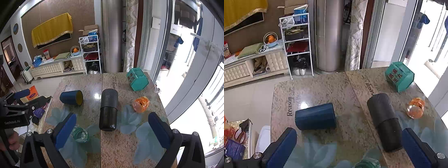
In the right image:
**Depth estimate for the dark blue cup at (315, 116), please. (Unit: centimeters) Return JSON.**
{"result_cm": 32}

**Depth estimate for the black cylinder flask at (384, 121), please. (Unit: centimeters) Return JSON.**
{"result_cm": 32}

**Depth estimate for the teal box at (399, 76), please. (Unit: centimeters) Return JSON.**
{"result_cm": 45}

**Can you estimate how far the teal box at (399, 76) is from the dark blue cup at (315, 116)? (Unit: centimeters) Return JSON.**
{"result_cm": 33}

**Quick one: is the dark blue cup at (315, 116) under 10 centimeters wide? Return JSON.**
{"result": true}

